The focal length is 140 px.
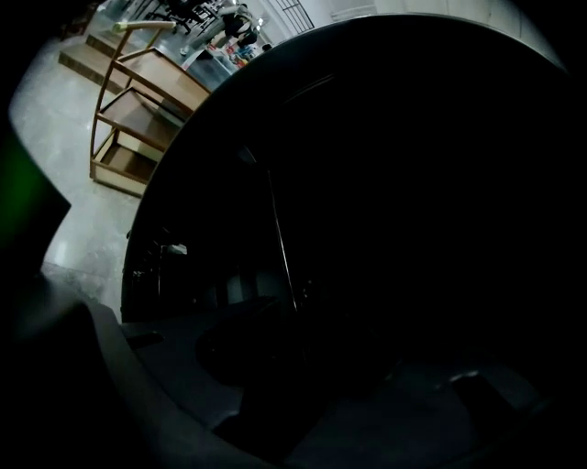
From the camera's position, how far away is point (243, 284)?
0.37 metres
